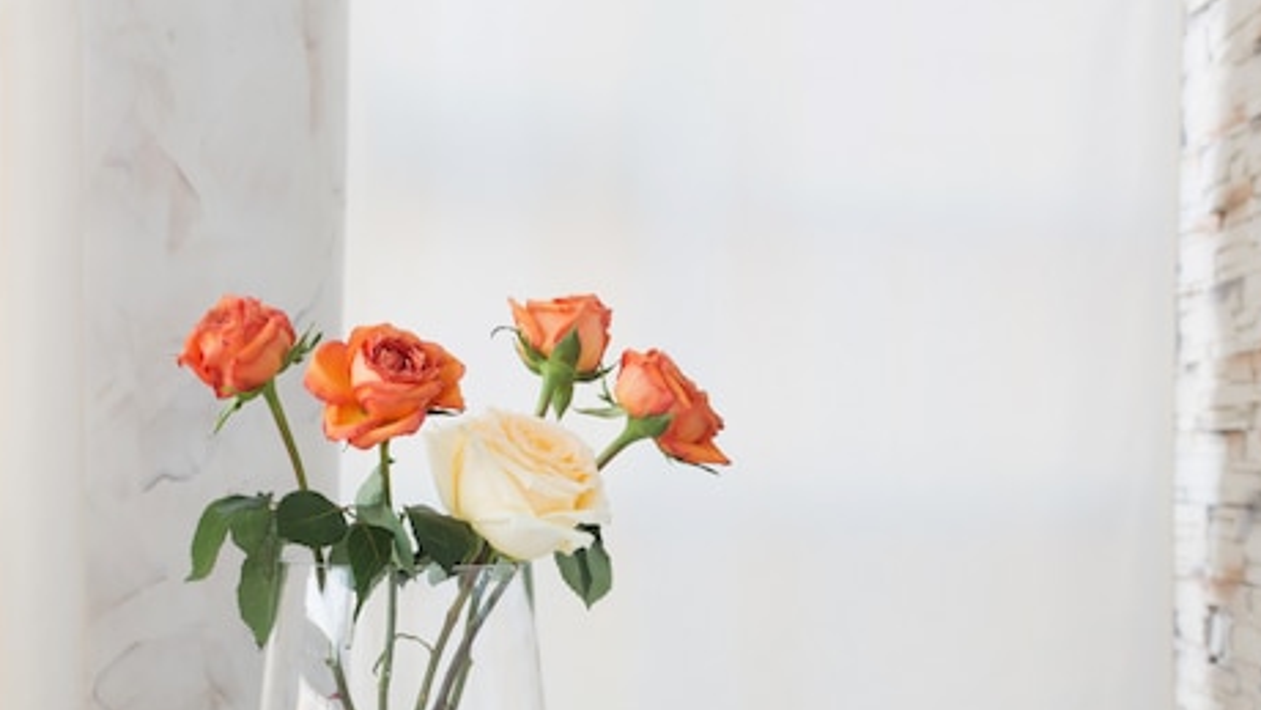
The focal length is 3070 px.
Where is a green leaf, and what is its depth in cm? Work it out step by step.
Location: (261, 588)
Opposite edges: (259, 645), (270, 538)
Size in the image = √((270 − 259)² + (645 − 538)²) = 108 px
Actual size ≈ 5.8 cm
Depth = focal length × actual size / size in the image = 3070 × 5.8 / 108 = 164.9 cm
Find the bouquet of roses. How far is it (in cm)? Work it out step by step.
Location: (464, 453)
Opposite edges: (217, 426), (722, 426)
Size in the image = 722 − 217 = 505 px
Actual size ≈ 26.8 cm
Depth = focal length × actual size / size in the image = 3070 × 26.8 / 505 = 162.9 cm
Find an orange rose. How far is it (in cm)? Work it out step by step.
Location: (382, 385)
Opposite edges: (308, 390), (464, 371)
Size in the image = √((464 − 308)² + (390 − 371)²) = 157 px
Actual size ≈ 8.2 cm
Depth = focal length × actual size / size in the image = 3070 × 8.2 / 157 = 160.3 cm
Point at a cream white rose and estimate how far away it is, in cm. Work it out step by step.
Location: (519, 481)
Opposite edges: (426, 437), (607, 522)
Size in the image = √((607 − 426)² + (522 − 437)²) = 200 px
Actual size ≈ 10.5 cm
Depth = focal length × actual size / size in the image = 3070 × 10.5 / 200 = 161.2 cm
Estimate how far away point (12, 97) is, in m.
2.182
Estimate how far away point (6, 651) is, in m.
2.171
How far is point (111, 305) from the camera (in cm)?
217.4
